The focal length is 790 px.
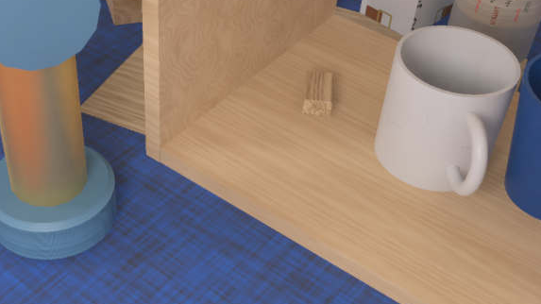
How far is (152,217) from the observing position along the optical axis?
549 millimetres

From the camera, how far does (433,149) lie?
548 mm

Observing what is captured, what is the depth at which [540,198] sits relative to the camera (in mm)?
547

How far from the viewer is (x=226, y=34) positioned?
0.59 metres

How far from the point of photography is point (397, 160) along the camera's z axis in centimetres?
57.1

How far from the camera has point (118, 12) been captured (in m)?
0.71

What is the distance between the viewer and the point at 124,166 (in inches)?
22.99

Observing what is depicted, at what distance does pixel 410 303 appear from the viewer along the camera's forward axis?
50.7 cm

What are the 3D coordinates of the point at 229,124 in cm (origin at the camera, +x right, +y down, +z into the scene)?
(-3.1, -2.2, 60.8)

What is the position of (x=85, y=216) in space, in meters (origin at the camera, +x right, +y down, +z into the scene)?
(-0.119, 0.042, 0.500)

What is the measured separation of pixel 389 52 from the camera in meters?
0.70
